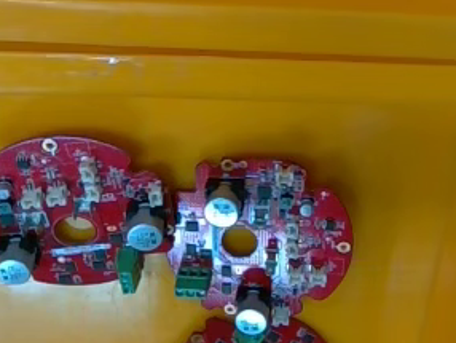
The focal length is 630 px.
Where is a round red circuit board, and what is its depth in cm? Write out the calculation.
Pixel: (298, 241)
Edges: (177, 218), (350, 260)
Size in pixels = √((350 − 177)² + (260 − 218)²) = 178 px
True size ≈ 8.5 cm
Depth = focal length × true size ÷ size in pixels = 630 × 8.5 ÷ 178 = 30.1 cm
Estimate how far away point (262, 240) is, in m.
0.30
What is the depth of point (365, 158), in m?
0.29
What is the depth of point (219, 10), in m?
0.20
